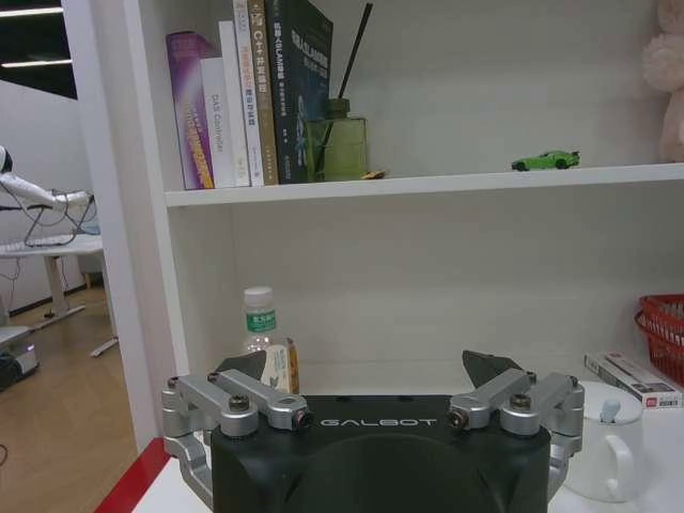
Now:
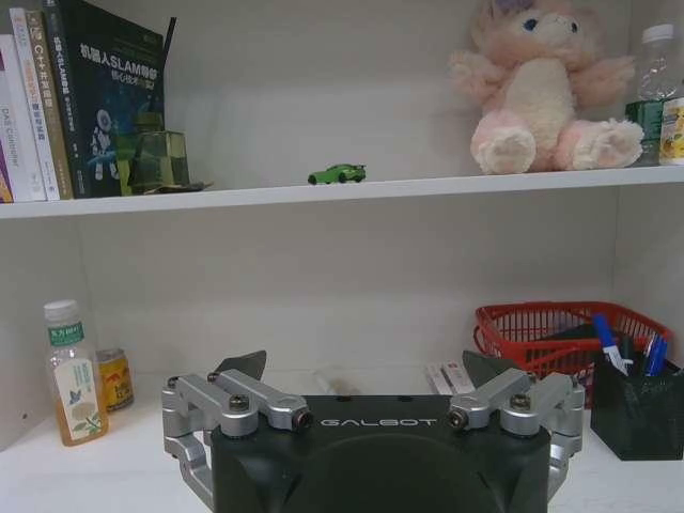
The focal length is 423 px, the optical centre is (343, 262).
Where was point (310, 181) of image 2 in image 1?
[514, 167]
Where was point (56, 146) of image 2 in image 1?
[265, 132]
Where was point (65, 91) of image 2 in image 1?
[280, 76]
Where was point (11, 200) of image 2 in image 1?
[212, 186]
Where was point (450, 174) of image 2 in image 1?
[616, 163]
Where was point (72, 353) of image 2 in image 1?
[266, 339]
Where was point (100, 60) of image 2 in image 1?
[299, 46]
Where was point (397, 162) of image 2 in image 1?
hidden
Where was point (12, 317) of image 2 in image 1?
[200, 304]
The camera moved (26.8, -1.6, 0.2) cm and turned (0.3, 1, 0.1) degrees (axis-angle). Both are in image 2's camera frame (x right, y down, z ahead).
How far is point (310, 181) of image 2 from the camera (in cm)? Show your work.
Same point in image 1: (514, 167)
Lens distortion: small
With the camera's turn undone = (514, 167) rotated by (-0.3, -1, -0.1) degrees = (505, 170)
Parallax in x = 505 - 310 = 195 px
Pixels from centre = 505 - 343 = 162 px
Depth = (focal length * move right - pixels from centre * move ahead) / parallax = (423 * 26.8 - 162 * 0.2) / 195 = (11336.4 - 32.4) / 195 = 11304 / 195 = 58.0 cm
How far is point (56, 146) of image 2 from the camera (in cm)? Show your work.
Same point in image 1: (265, 132)
Lens distortion: small
With the camera's turn undone = (265, 132) rotated by (-0.3, -1, -0.1) degrees = (257, 134)
Parallax in x = 257 - 56 = 201 px
Pixels from centre = 257 - 343 = -86 px
Depth = (focal length * move right - pixels from centre * move ahead) / parallax = (423 * 26.8 - (-86) * 0.2) / 201 = (11336.4 - (-17.2)) / 201 = 11353.6 / 201 = 56.5 cm
